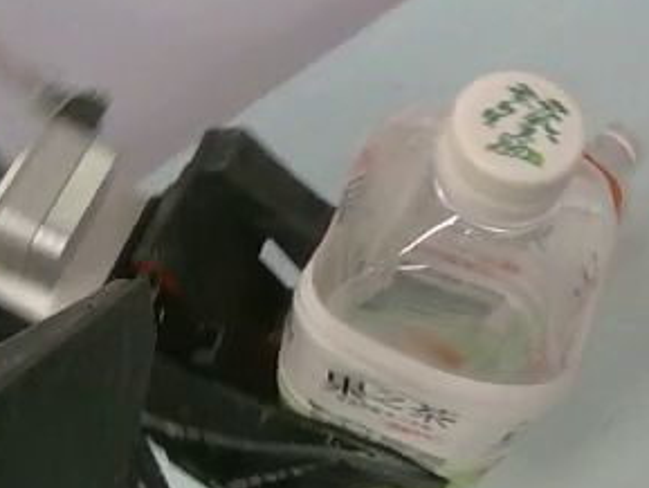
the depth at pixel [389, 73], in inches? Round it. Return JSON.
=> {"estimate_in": 31}
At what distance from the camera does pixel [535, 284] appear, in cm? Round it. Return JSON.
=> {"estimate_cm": 22}
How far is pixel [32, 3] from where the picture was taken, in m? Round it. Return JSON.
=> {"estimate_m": 0.76}
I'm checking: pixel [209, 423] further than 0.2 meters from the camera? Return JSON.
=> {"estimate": true}
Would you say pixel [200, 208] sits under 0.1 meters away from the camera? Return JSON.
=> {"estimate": false}
